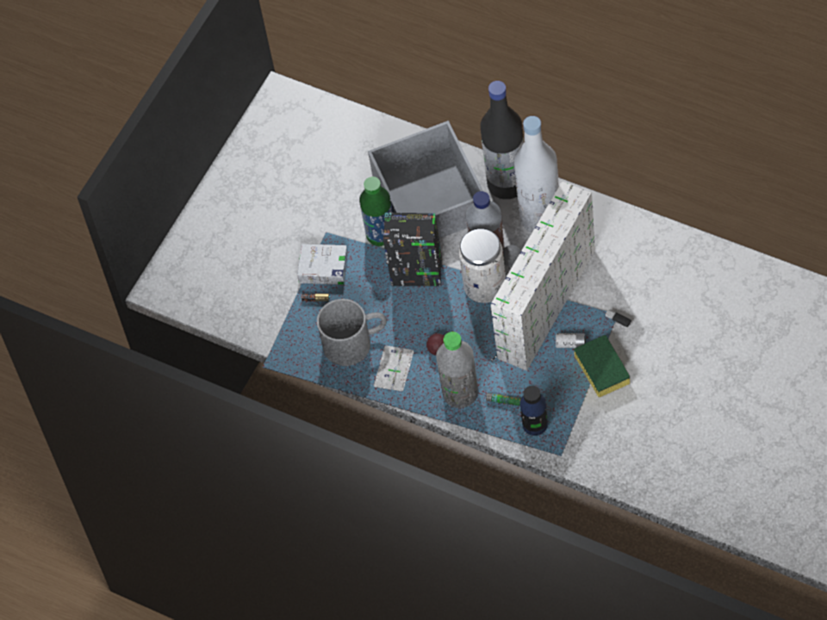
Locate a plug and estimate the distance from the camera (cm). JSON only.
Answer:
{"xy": [618, 318], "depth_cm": 492.4}

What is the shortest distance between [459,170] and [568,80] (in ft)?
3.40

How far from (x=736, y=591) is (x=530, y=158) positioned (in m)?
1.09

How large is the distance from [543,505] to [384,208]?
88.9 centimetres

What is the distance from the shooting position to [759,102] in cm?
603.2

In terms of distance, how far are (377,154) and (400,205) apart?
0.338 feet

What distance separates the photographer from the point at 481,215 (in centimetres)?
491.0

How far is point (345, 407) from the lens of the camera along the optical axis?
5.73 metres

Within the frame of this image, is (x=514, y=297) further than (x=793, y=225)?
No

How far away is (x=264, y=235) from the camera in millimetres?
5103

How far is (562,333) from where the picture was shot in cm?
490.8

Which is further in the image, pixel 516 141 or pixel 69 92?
pixel 69 92

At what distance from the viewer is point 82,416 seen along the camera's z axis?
482.0 centimetres

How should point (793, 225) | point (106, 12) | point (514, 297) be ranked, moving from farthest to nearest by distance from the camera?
point (106, 12)
point (793, 225)
point (514, 297)

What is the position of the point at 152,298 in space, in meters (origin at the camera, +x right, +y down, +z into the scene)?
(-0.478, -0.021, 5.053)

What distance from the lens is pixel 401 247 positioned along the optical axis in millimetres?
4901

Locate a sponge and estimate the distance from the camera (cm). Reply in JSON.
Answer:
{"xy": [602, 366], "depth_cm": 486.2}

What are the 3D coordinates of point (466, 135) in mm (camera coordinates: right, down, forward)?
(116, -383, 6055)

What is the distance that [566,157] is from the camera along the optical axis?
6.00 metres
